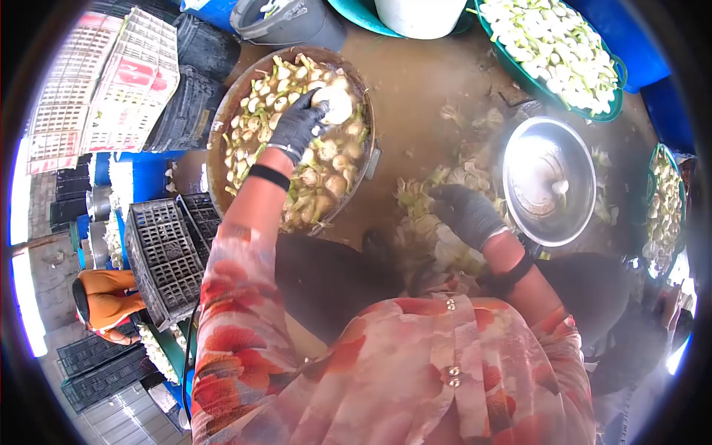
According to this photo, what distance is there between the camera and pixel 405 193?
0.657 m

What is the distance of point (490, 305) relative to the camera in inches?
9.22

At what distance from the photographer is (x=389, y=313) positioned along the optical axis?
0.257 m

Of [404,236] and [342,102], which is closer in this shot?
[342,102]

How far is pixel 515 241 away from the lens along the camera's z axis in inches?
11.31

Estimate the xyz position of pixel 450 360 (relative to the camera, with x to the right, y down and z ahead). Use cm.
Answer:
(8.7, 12.6, 17.5)

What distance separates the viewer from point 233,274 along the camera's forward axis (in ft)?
0.832

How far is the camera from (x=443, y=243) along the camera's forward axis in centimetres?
51.7

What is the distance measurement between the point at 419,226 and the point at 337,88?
409mm

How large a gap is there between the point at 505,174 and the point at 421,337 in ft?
1.570

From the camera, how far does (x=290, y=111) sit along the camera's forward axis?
0.335 meters

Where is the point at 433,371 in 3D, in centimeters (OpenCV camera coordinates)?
(6.8, 12.9, 16.6)

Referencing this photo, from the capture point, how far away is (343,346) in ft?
0.745

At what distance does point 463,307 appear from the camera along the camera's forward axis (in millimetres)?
243

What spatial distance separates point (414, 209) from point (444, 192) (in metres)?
0.260

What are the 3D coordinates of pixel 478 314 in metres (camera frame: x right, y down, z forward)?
(0.139, 0.101, 0.222)

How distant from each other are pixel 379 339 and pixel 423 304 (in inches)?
3.15

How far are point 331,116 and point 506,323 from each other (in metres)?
0.406

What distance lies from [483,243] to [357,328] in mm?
215
